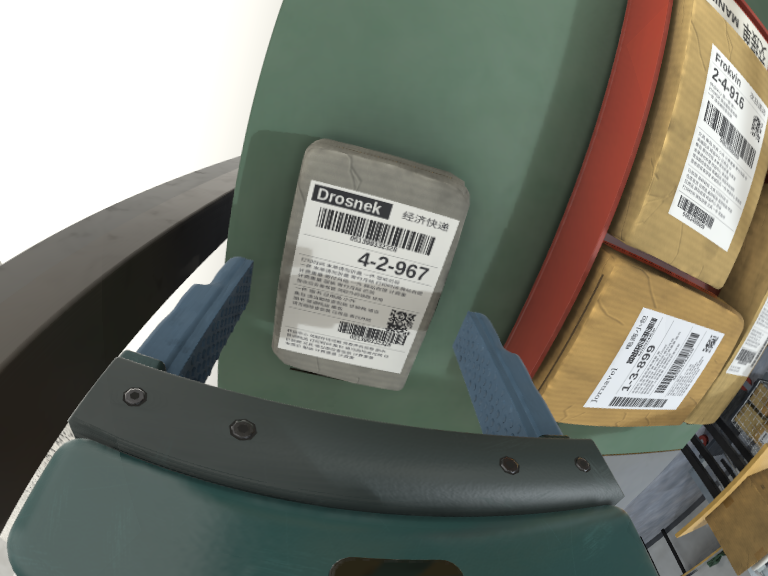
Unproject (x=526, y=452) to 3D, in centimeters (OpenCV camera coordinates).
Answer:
(3.0, 3.5, 6.6)

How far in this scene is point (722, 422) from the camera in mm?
1083

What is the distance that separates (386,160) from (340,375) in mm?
111

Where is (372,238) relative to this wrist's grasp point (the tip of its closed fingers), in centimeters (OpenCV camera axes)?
(0.6, -2.9, 0.0)

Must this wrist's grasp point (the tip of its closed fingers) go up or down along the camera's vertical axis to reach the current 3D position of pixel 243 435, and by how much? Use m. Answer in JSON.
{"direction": "down", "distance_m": 0.016}

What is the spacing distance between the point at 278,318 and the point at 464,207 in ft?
0.33

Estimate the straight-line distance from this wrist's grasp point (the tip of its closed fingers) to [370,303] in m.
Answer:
0.01

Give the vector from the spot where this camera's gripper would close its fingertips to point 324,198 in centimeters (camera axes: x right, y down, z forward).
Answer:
(-1.4, -4.5, -0.9)

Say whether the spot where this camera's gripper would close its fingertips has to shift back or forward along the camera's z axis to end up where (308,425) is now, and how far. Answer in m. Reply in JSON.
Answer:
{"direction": "back", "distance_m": 0.093}

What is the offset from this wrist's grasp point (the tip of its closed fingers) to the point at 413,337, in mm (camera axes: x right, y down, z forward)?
(25, 17, 24)

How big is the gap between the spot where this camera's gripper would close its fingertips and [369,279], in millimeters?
15

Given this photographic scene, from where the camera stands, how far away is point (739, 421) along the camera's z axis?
1.44 metres

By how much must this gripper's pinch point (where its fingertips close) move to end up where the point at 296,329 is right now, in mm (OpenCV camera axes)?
(-32, 12, 19)

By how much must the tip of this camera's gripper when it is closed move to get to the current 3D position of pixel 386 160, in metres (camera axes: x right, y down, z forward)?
(0.012, -0.061, -0.008)

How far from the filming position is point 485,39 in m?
0.16

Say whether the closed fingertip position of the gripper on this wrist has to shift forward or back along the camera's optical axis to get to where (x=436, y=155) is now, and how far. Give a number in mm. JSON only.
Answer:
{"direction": "forward", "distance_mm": 34}

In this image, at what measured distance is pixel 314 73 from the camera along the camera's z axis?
16.2 centimetres

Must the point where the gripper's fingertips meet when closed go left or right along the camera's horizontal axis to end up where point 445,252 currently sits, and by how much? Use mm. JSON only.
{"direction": "right", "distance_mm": 38}

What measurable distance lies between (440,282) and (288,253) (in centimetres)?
7.0

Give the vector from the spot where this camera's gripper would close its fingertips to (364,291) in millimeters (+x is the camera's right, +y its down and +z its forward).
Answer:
(2, -6, 11)
